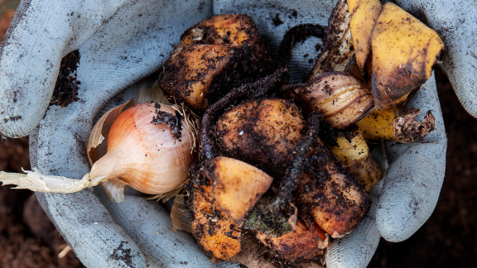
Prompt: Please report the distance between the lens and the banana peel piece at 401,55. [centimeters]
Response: I'd say 35.4 cm.

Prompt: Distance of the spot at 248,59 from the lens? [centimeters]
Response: That's 39.1 cm.

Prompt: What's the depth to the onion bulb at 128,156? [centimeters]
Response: 37.5 cm or so.

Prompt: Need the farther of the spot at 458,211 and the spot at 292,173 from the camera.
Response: the spot at 458,211

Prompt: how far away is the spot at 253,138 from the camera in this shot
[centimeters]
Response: The camera is 36.2 cm from the spot at 253,138.

